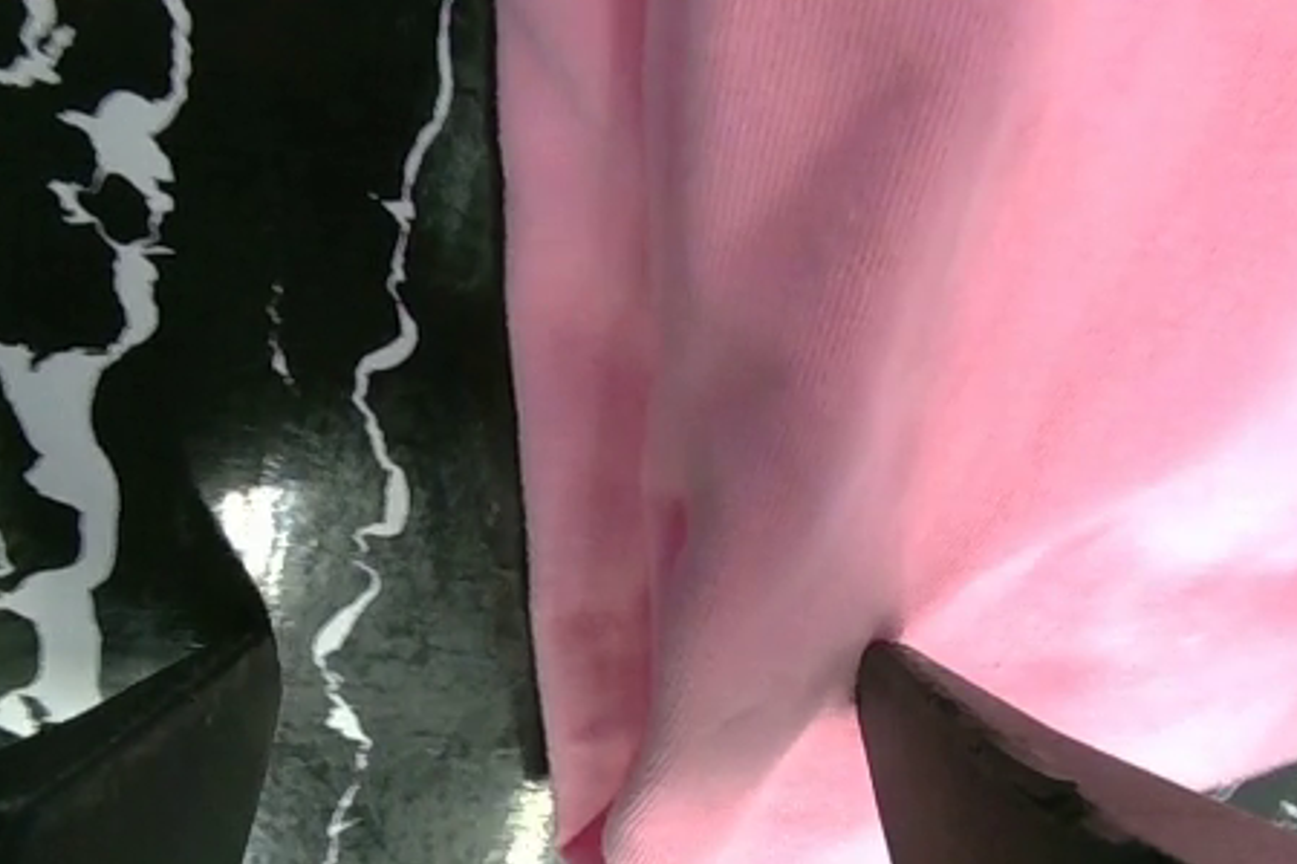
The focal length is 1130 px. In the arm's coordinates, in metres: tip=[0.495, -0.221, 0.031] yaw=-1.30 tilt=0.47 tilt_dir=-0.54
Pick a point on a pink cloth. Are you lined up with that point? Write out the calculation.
Pink cloth: at (1006, 186)
Where the gripper would land: (537, 624)
Offset right in the image ~ 0.041 m
Offset up in the image ~ 0.064 m
Image right, in the arm's axes = (cos(yaw), sin(yaw)) = (cos(-1.30), sin(-1.30)) = (0.267, -0.964)
Image up, in the arm's axes = (-sin(yaw), cos(yaw)) = (0.964, 0.267)
Move = offset right * image right + offset up * image up = 0.041 * (0.267, -0.964) + 0.064 * (0.964, 0.267) = (0.073, -0.022) m
Goal = tip + move = (0.495, -0.221) + (0.073, -0.022) = (0.568, -0.243) m
Length of the move = sqrt(0.073**2 + (-0.022)**2) = 0.076 m
Lined up (within 0.02 m)? 0.076 >= 0.02, so no
